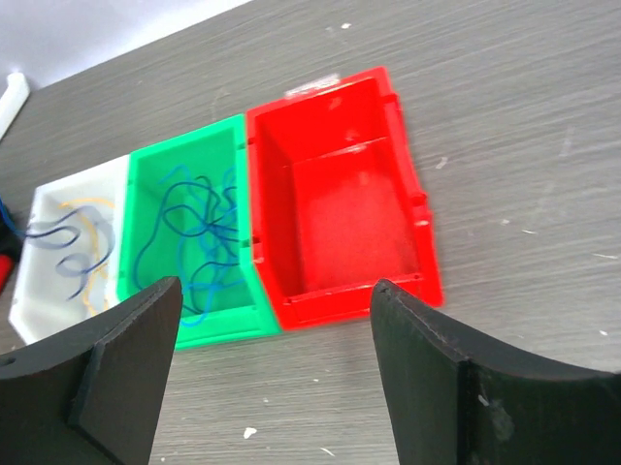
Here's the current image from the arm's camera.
### Is the green bin @ column 215, row 325 to the gripper's left or to its right?
Left

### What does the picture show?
A gripper is held above a grey wood-look surface where a white bin, a green bin and a red bin stand side by side, with cord-like strands in the white and green ones.

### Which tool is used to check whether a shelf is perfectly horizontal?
A spirit level

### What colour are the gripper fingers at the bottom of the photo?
Black

### Estimate the distance between the fingertips and the empty red bin @ column 342, row 203.
23.9 cm

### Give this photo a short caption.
Plastic bins and cables on a table

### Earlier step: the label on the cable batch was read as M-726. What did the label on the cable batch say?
M-726

### In gripper-forward terms, how far away is the green bin @ column 215, row 325 from the tips?
7.9 cm

